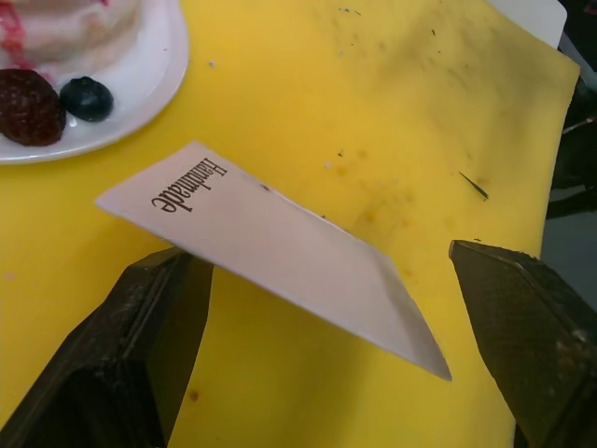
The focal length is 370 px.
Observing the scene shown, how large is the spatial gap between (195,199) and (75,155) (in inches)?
2.26

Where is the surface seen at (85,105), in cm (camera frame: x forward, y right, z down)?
(11.1, -6.6, -3.7)

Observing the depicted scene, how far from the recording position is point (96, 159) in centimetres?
12.0

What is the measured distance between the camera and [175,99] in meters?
0.144

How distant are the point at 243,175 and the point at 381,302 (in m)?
0.058

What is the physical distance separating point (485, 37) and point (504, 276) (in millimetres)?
288

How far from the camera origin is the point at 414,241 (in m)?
0.168

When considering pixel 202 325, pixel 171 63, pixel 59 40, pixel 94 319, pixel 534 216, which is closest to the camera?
pixel 94 319

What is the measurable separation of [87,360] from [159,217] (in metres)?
0.029

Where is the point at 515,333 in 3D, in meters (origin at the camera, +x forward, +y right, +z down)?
(0.072, 0.043, 0.021)

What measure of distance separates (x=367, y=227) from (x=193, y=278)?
0.325ft

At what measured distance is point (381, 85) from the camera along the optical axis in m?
0.213

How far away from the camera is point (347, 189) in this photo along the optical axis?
0.547 feet

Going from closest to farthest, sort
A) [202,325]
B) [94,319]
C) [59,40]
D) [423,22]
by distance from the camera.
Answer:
[94,319] < [202,325] < [59,40] < [423,22]

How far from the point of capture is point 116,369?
5.5cm

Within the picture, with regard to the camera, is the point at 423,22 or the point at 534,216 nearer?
the point at 534,216

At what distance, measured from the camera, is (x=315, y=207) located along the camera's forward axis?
15.5cm

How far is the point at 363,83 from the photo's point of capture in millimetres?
207

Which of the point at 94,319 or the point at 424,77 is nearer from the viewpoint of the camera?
the point at 94,319

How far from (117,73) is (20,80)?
0.104 feet

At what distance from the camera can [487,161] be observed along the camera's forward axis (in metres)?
0.219

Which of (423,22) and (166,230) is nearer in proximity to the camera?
(166,230)

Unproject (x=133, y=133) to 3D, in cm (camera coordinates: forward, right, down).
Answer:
(13.0, -5.9, -3.2)
